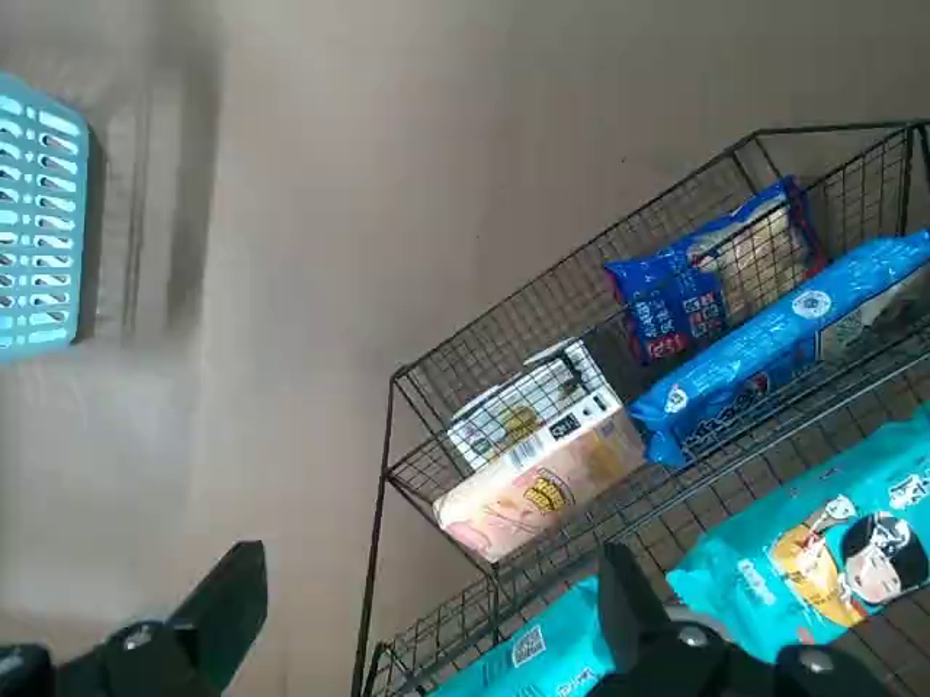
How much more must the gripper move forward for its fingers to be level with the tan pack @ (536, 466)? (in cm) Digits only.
23.4
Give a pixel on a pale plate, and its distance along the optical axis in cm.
Pale plate not visible.
